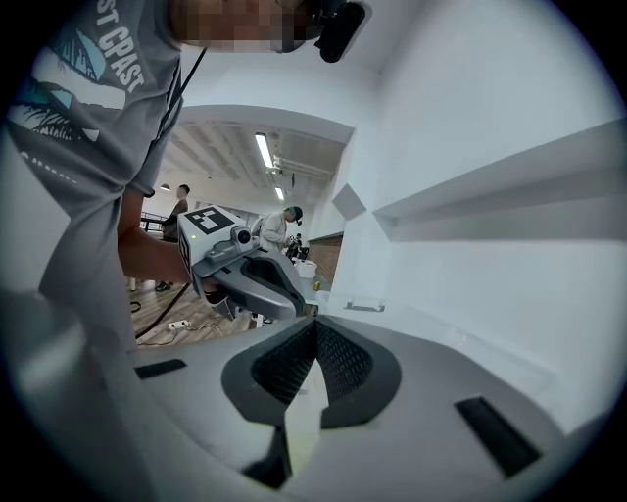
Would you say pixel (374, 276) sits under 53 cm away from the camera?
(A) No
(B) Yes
(A) No
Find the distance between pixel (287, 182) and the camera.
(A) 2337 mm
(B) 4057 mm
(B) 4057 mm
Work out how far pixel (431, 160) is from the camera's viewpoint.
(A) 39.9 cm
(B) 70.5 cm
(A) 39.9 cm
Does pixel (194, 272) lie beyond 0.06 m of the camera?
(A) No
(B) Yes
(B) Yes
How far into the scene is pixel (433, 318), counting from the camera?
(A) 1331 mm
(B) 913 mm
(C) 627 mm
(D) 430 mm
(D) 430 mm
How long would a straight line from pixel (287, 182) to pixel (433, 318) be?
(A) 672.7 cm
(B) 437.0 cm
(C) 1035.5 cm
(B) 437.0 cm
